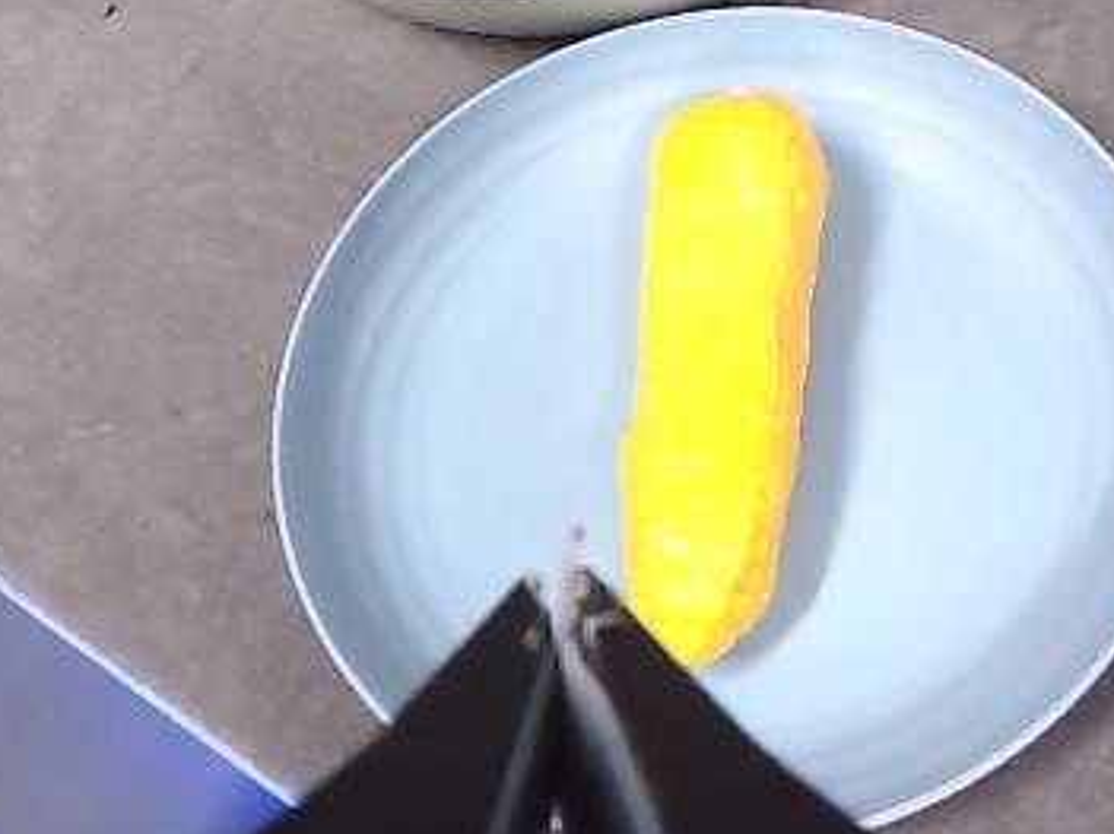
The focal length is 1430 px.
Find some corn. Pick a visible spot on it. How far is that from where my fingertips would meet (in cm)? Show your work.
Where the fingertips would meet: at (560, 610), depth ≈ 13.4 cm
Corn: at (737, 179), depth ≈ 31.6 cm
Ahead = object depth − fingertip depth = 31.6 − 13.4 = 18.2 cm
Right of the fingertips ≈ 3.9 cm
Down from the fingertips ≈ -6.0 cm
Distance = √(ahead² + right² + down²) = √(18.2² + 3.9² + (-6.0)²) = 19.6 cm
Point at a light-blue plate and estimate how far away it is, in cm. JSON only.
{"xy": [1004, 353], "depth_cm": 31.7}
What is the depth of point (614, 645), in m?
0.11
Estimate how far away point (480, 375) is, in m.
0.35
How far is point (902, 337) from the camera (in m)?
0.33
